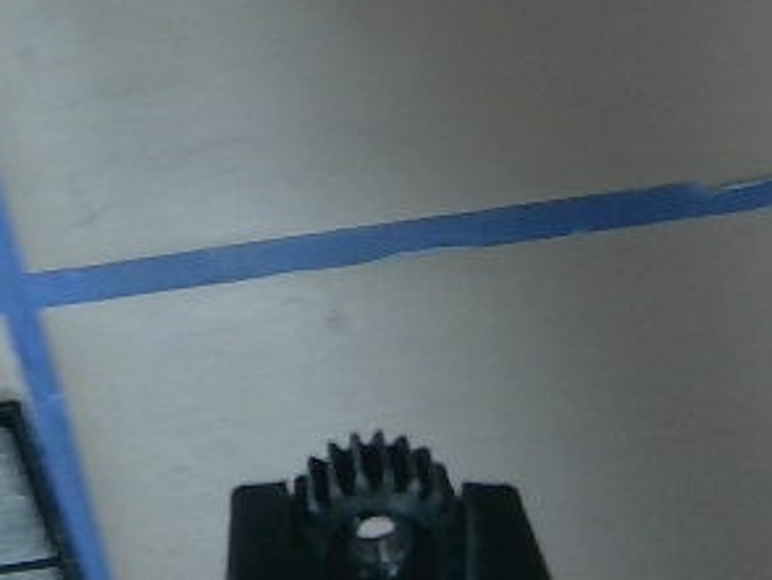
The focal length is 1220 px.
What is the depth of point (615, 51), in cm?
29.3
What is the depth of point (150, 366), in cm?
32.4
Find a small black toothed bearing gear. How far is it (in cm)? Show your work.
Position in the image: (382, 531)
Opposite edges: (299, 534), (464, 527)
Size in the image = √((464 - 299)² + (534 - 527)²) = 165 px
True size ≈ 2.0 cm
Distance from the camera = focal length · true size / size in the image = 1220 · 2.0 / 165 = 14.8 cm
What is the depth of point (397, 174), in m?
0.305
